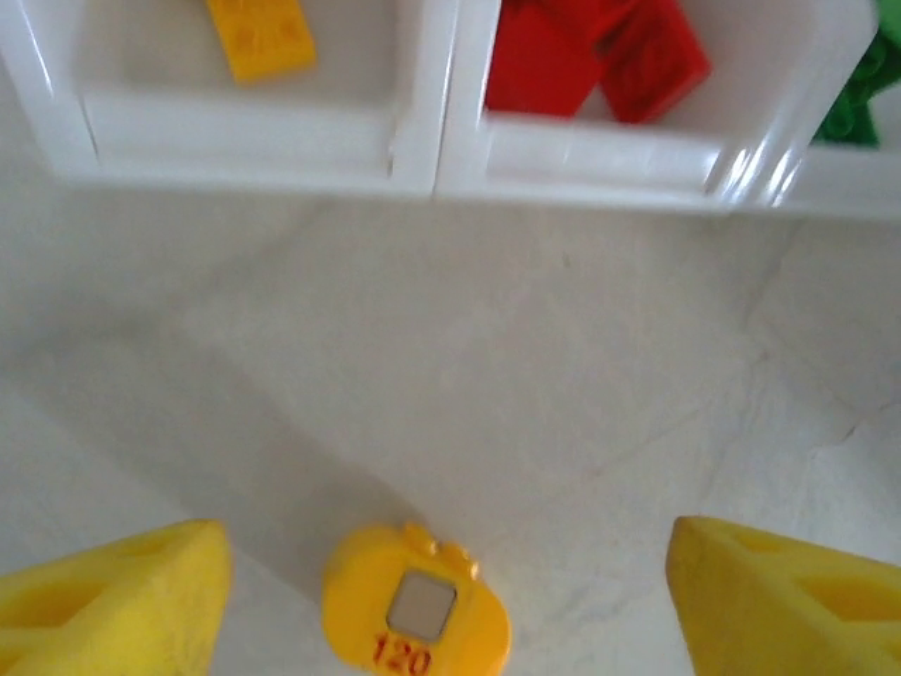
Leave the leftmost of the two items and take the other. Which one gets taken, the yellow brick near 263,34 or the yellow lego near 408,606?
the yellow lego

An arrow in the image starts at the yellow lego near 408,606 and ends at the yellow brick near 263,34. Ignoring vertical movement, which way does it point, left or right?
left

If y counts upward from the bottom of the image, does max(y of the yellow brick near 263,34, y of the yellow lego near 408,606) equal the y of the yellow brick near 263,34?
yes

